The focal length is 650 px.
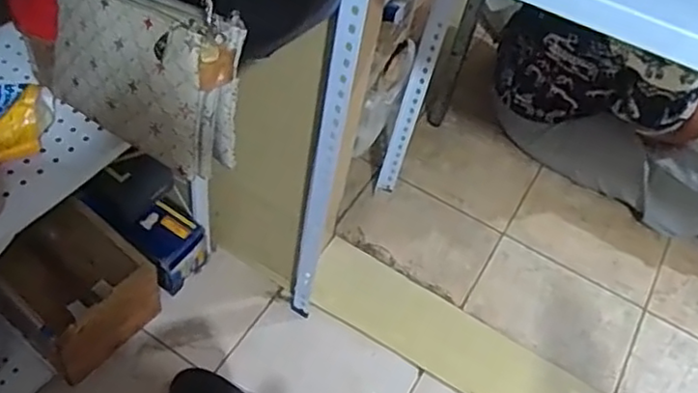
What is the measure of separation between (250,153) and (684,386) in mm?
917

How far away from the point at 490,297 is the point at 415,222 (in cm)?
21.9

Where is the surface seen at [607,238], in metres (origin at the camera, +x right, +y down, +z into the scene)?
(0.553, 0.088, 1.488)

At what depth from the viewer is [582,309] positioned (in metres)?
1.356

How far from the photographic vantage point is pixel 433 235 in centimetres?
143.1

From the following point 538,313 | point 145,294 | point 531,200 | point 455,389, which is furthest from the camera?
point 531,200

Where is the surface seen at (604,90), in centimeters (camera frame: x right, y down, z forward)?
(52.3, -22.1, 141.2)

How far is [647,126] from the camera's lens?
54.45 inches

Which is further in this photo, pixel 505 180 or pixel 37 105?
pixel 505 180

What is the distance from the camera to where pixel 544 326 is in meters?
1.316

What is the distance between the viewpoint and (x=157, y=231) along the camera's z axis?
3.539 ft

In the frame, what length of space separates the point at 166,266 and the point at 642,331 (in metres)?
0.929

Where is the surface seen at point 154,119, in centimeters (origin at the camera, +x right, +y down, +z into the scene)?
(-16.6, -6.6, 54.3)

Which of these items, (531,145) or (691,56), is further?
(531,145)

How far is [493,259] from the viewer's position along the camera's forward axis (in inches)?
55.43

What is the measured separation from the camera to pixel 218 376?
113.0 centimetres

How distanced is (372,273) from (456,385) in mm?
252

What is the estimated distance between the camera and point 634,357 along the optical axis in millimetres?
1320

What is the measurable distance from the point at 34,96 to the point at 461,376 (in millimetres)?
863

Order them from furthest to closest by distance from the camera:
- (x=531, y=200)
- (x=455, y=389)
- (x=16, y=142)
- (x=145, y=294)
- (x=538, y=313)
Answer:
(x=531, y=200), (x=538, y=313), (x=455, y=389), (x=145, y=294), (x=16, y=142)

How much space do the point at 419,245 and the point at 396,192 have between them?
132 millimetres

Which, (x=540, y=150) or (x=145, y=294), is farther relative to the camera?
(x=540, y=150)

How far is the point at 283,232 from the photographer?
4.484ft
